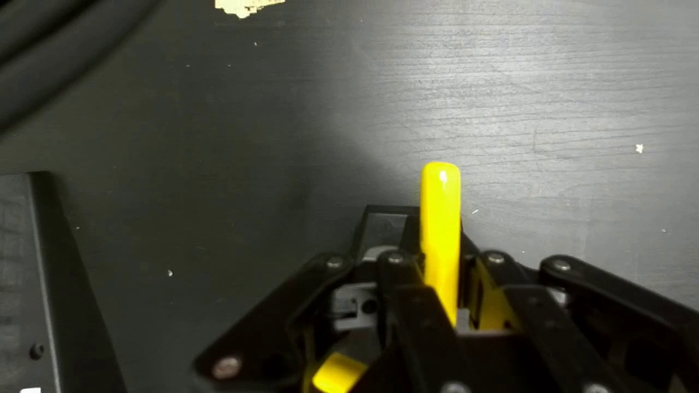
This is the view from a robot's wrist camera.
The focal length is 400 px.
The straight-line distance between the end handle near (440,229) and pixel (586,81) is 7.5 inches.
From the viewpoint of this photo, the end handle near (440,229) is 5.8 inches away.
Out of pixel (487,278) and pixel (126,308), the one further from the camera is pixel (126,308).
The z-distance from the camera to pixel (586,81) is 10.4 inches.
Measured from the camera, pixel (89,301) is 11.0 inches away.
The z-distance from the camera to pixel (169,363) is 11.1 inches.
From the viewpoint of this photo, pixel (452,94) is 10.6 inches away.
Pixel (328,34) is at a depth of 10.7 inches.
